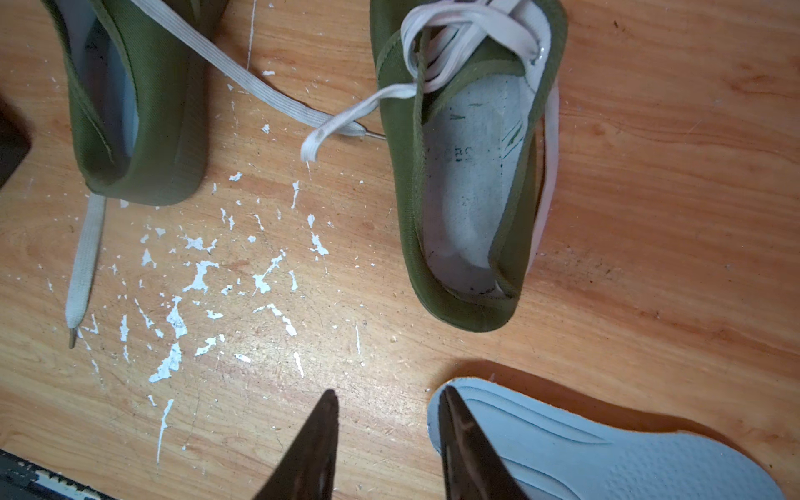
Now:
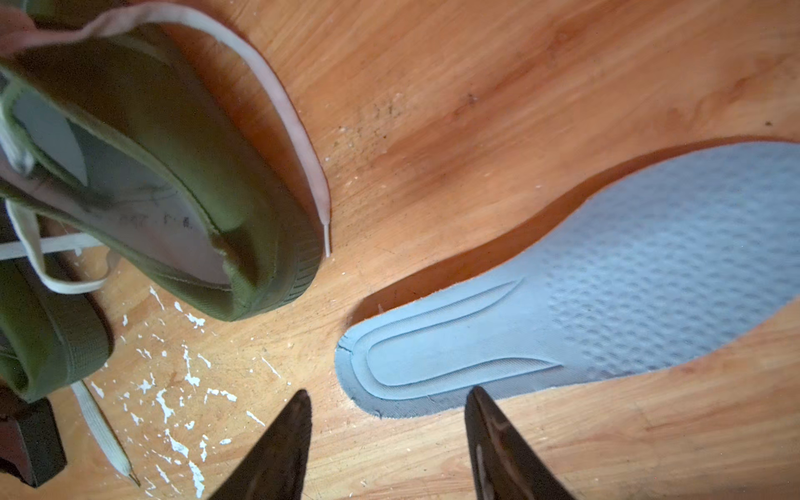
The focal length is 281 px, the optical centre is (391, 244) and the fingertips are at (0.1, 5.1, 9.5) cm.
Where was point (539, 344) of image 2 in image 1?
[587, 489]
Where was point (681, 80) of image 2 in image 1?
[754, 410]
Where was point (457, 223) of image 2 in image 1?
[590, 372]
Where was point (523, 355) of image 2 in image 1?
[572, 488]
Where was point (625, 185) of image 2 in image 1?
[700, 440]
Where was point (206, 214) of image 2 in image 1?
[503, 244]
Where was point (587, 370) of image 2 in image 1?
out of view
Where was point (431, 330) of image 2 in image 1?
[526, 425]
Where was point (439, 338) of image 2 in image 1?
[527, 434]
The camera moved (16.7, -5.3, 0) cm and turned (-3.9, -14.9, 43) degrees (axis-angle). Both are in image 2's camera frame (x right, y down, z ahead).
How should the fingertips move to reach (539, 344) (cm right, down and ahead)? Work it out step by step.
Match in image 1: (587, 489)
Lens distortion: small
With the camera's turn undone = (587, 489) rotated by (3.9, 14.9, -43) degrees = (870, 251)
Shift in x = 870 − 539 = 331 px
Pixels from centre = 870 − 391 = 479 px
Depth = (focal length × move right − pixels from centre × move ahead) ÷ shift = (281 × 16.7 − 479 × 0) ÷ 331 = (4692.7 − 0) ÷ 331 = 4692.7 ÷ 331 = 14.2 cm
Right of the camera ≈ 7.5 cm
Down from the camera ≈ 4.7 cm
From the fingertips = (right, down, depth) − fingertips = (7.5, 4.7, 14.2) − (0.1, 5.1, 9.5) = (7.4, -0.4, 4.7) cm
Would the fingertips close on that exact spot? no
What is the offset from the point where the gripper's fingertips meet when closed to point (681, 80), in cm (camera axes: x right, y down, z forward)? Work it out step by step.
Match in image 1: (754, 410)
Lens distortion: small
With the camera's turn undone = (754, 410) rotated by (3.9, 14.9, -43) degrees = (1085, -22)
Shift in x = 1085 − 681 = 404 px
Pixels from centre = 1085 − 391 = 694 px
Depth = (focal length × move right − pixels from centre × move ahead) ÷ shift = (281 × 16.7 − 694 × 0) ÷ 404 = (4692.7 − 0) ÷ 404 = 4692.7 ÷ 404 = 11.6 cm
Right of the camera ≈ 12.0 cm
Down from the camera ≈ -6.3 cm
From the fingertips = (right, down, depth) − fingertips = (12.0, -6.3, 11.6) − (0.1, 5.1, 9.5) = (11.9, -11.4, 2.1) cm
Would the fingertips close on that exact spot? no
